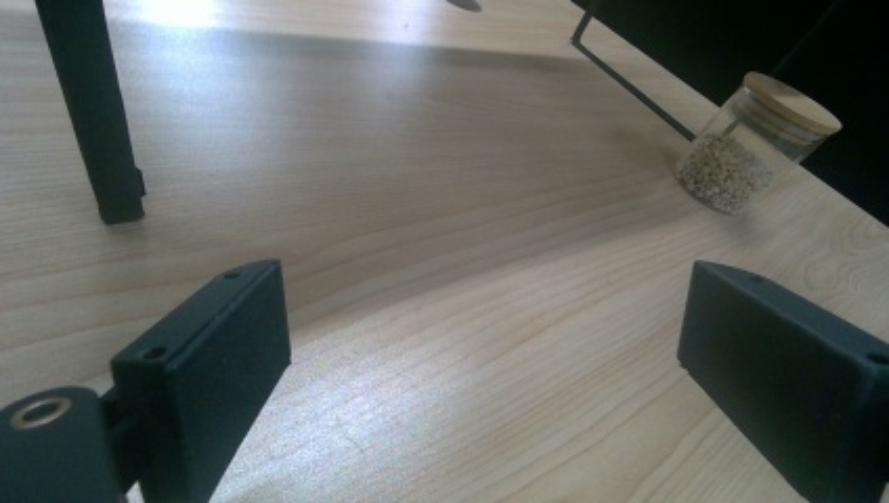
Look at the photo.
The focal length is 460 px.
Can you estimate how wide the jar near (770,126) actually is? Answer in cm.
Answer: 4.7 centimetres
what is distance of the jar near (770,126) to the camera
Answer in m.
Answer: 0.232 metres
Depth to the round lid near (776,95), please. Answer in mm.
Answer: 233 millimetres
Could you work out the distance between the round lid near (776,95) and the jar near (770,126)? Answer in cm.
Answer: 1.7 centimetres
